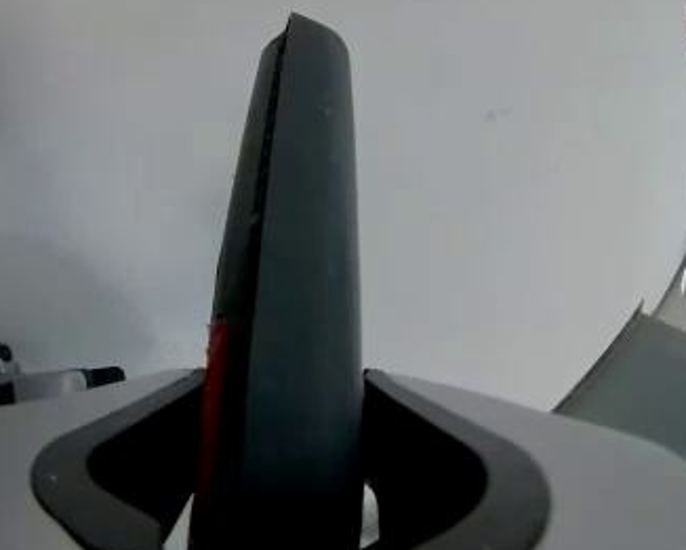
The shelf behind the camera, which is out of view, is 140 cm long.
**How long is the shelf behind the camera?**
The shelf behind the camera is 140 cm long.

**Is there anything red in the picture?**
Yes, there is.

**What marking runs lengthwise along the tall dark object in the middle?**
A narrow black groove or seam

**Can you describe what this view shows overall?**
A long, dark grey object with a red section low on its left side stands upright between the dark jaws of a gripper. Behind it is a plain pale surface, with a small white and black item at the left edge and a grey flat-sided shape at the right.

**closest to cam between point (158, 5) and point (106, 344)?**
point (158, 5)

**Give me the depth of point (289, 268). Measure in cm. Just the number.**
9.4

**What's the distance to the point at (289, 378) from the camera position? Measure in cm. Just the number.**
8.7

